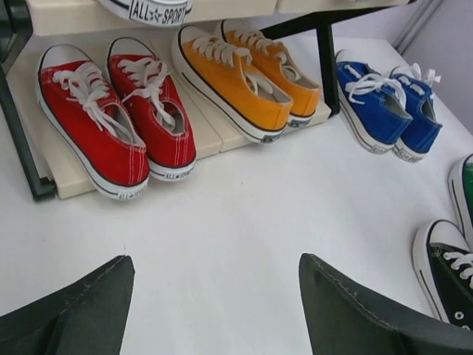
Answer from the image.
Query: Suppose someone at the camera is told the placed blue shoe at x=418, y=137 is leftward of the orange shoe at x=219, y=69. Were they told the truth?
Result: no
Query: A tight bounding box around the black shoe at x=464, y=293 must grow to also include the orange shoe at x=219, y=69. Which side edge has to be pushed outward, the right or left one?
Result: left
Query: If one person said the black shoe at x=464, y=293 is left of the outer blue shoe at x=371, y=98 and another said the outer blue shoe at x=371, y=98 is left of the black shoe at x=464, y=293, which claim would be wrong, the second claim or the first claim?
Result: the first claim
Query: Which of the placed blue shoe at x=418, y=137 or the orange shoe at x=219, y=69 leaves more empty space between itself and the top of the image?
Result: the placed blue shoe
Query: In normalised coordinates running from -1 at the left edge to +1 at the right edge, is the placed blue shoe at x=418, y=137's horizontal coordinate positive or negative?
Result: positive
